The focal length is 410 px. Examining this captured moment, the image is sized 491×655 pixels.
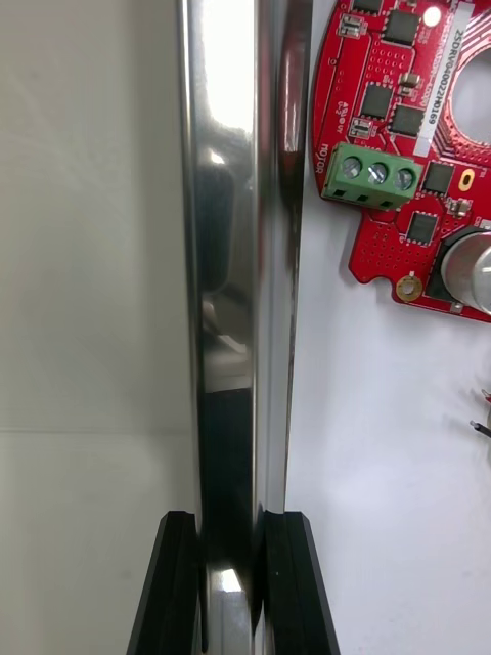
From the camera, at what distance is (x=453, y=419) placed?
0.391 feet

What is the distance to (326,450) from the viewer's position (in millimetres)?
120

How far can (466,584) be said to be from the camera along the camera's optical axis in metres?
0.141

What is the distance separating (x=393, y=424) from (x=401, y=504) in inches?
1.23

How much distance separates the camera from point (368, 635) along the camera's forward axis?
14.6 centimetres

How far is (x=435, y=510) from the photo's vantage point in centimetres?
13.1

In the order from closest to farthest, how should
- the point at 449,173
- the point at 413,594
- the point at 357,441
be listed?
the point at 449,173
the point at 357,441
the point at 413,594

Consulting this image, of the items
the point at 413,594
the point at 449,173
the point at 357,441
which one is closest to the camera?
the point at 449,173

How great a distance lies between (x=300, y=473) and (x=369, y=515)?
30mm

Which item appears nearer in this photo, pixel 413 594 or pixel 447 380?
pixel 447 380

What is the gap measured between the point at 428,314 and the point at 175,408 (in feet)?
0.246

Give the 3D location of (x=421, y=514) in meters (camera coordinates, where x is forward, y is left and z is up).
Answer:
(0.131, -0.061, -0.061)

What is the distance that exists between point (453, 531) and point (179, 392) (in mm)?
104

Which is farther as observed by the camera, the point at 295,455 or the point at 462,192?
the point at 295,455

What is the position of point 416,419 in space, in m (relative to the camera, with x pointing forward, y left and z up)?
(0.118, -0.053, -0.027)

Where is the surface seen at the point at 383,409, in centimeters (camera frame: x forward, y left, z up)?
(11.6, -4.2, -2.4)

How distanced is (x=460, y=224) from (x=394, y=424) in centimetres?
5.8

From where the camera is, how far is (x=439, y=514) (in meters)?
0.132

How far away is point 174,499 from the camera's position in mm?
125

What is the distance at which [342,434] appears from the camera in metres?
0.118

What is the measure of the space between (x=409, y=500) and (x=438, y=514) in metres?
0.012

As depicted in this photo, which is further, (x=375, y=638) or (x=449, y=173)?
(x=375, y=638)

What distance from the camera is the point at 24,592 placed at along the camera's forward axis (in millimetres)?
131
